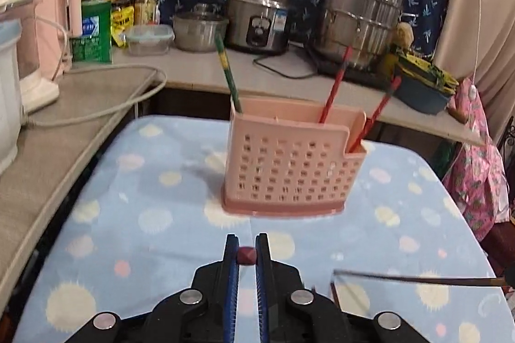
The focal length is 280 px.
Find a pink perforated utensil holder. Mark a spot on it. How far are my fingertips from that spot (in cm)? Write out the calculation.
Where the fingertips would meet: pixel (246, 241), depth ≈ 13.1 cm
Pink perforated utensil holder: pixel (290, 165), depth ≈ 34.2 cm
Forward = object depth − fingertip depth = 34.2 − 13.1 = 21.1 cm
Right of the fingertips ≈ 5.3 cm
Down from the fingertips ≈ -3.8 cm
Distance = √(forward² + right² + down²) = √(21.1² + 5.3² + (-3.8)²) = 22.1 cm
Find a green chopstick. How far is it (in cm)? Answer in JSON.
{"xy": [223, 64], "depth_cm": 30.6}
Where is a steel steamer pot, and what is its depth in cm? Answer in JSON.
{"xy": [359, 14], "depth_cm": 71.1}
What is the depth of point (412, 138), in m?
0.846
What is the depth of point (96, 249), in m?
0.298
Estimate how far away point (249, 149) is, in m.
0.327
